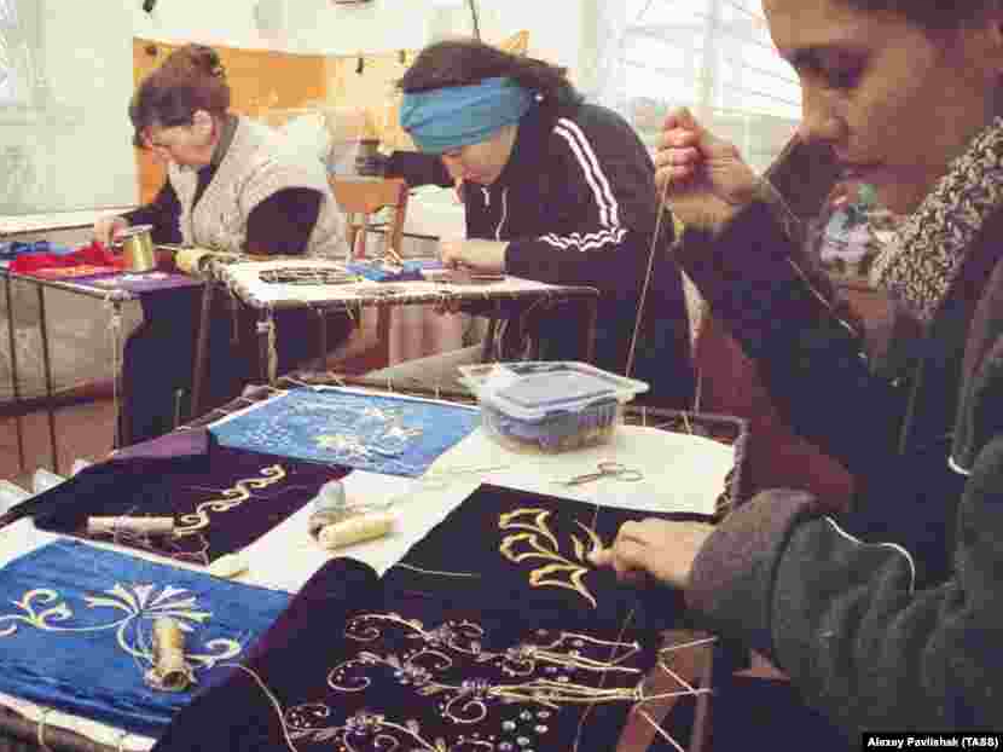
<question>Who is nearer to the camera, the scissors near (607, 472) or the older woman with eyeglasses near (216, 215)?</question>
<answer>The scissors.</answer>
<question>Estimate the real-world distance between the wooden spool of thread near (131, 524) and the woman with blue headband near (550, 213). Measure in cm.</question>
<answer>134.3 cm.</answer>
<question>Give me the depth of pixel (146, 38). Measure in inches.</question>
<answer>158.8 in.</answer>
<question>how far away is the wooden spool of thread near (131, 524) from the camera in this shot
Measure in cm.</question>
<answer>125.8 cm.</answer>
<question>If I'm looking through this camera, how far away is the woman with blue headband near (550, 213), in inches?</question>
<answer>95.4 in.</answer>
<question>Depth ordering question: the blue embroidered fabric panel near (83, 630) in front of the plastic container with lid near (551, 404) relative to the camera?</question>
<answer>Yes.</answer>
